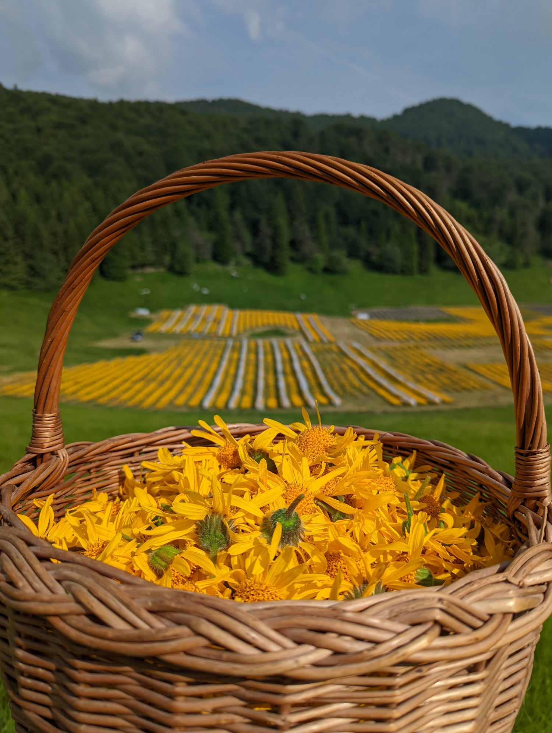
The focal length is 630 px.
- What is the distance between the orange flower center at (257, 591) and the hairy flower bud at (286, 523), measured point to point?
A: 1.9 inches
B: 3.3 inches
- A
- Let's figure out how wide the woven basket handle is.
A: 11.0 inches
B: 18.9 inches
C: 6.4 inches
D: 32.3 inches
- A
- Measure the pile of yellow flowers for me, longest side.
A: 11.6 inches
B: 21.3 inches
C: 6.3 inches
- A
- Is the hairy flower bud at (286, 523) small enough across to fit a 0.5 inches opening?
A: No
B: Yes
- A
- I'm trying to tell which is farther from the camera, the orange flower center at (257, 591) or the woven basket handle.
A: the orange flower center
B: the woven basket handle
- B
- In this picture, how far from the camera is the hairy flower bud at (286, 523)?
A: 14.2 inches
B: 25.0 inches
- A
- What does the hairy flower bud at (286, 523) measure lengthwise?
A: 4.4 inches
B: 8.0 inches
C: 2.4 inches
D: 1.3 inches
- D
